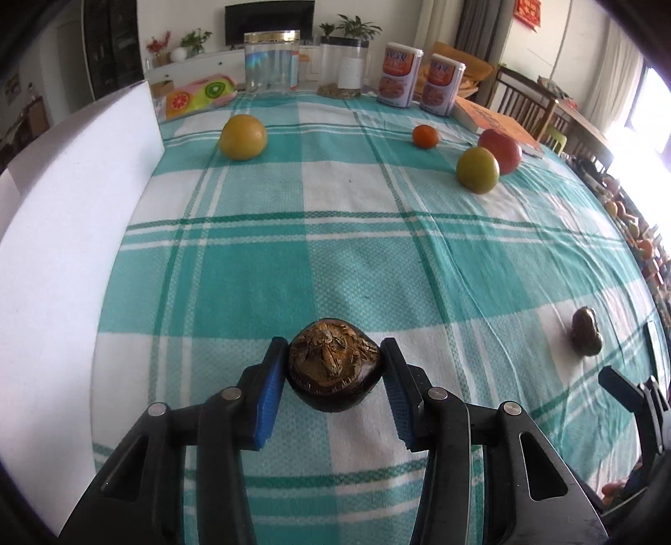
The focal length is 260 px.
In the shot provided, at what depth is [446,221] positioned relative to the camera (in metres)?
0.205

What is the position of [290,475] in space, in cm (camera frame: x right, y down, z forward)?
(-2.0, 9.6, 9.8)

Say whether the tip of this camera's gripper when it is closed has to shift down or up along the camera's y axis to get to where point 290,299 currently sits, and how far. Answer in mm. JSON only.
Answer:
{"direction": "up", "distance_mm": 22}

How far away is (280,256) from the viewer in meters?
0.169

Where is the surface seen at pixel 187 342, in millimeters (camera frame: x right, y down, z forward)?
(-83, 37, 129)

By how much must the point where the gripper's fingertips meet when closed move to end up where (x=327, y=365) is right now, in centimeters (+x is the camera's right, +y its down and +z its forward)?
(-0.2, -0.1, -3.6)

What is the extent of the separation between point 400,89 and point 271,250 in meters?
0.378

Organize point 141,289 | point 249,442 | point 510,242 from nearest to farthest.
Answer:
1. point 249,442
2. point 141,289
3. point 510,242

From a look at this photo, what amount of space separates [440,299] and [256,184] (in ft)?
0.574

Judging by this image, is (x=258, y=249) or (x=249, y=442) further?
(x=258, y=249)

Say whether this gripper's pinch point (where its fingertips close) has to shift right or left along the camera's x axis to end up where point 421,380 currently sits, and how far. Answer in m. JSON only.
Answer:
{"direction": "right", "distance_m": 0.032}

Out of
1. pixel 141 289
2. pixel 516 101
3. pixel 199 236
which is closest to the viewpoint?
pixel 141 289

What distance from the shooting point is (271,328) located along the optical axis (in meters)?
0.141

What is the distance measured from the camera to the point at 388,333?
14.5 cm

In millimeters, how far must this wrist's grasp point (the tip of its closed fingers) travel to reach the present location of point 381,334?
32

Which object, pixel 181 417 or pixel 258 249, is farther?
pixel 258 249

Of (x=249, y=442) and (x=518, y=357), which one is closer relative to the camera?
(x=249, y=442)

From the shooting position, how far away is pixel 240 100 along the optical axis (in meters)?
0.337

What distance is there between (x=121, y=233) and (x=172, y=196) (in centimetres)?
5.9

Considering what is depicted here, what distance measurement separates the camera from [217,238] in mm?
172

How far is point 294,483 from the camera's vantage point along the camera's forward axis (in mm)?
95

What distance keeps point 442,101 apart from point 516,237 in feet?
1.033

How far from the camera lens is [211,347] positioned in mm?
129

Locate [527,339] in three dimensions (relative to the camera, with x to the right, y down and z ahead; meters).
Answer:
(0.145, 0.046, 0.148)

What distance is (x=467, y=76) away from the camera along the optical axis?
55.30 inches

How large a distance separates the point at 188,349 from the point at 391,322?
120mm

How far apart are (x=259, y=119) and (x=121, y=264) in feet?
0.849
